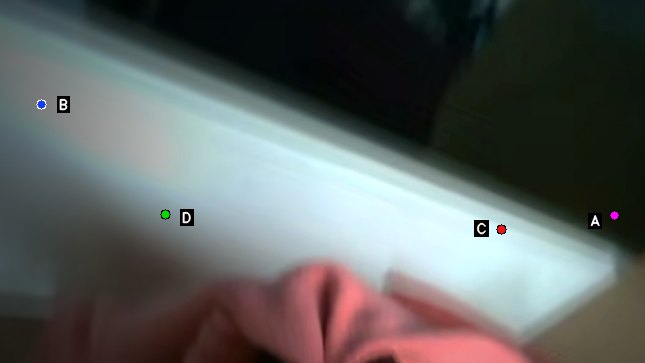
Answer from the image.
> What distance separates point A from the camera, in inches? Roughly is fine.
Approximately 31 inches.
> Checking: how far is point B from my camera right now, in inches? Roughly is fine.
Approximately 15 inches.
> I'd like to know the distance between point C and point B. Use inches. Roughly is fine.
Approximately 26 inches.
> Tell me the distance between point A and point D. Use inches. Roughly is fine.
Approximately 32 inches.
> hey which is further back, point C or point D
Point C.
